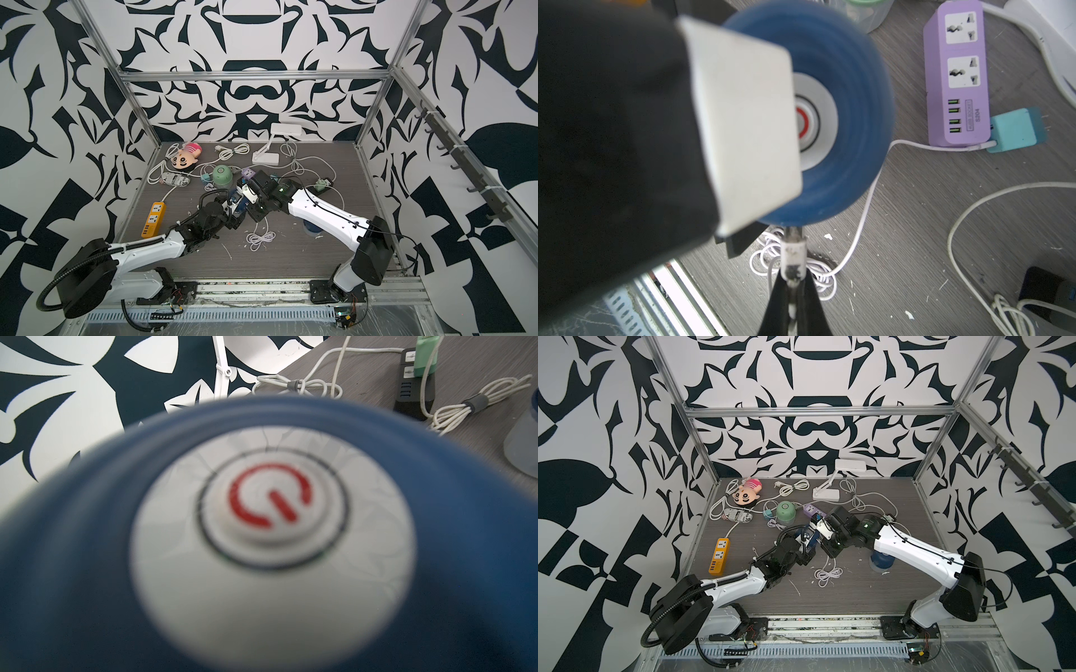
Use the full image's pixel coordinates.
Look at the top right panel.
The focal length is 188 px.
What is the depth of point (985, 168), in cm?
23.8
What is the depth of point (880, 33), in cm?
25.9
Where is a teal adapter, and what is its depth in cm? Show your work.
Location: (1015, 131)
Endpoints: (1009, 112), (1018, 148)
Size in the image = sqrt((1018 - 1009)**2 + (148 - 112)**2) = 37 px
Actual size ~ 3.9 cm
Depth = focal length * actual size / size in the image = 188 * 3.9 / 37 = 19.8 cm
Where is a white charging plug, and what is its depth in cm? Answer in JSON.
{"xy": [793, 253], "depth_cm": 7.6}
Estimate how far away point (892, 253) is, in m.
0.25
